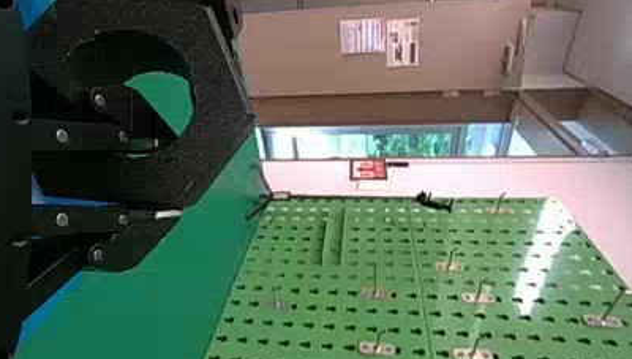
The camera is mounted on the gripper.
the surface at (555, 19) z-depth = 2.3m
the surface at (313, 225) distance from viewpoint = 1.1m
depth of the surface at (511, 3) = 2.2m
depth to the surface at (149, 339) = 0.6m
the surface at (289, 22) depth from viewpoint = 2.5m
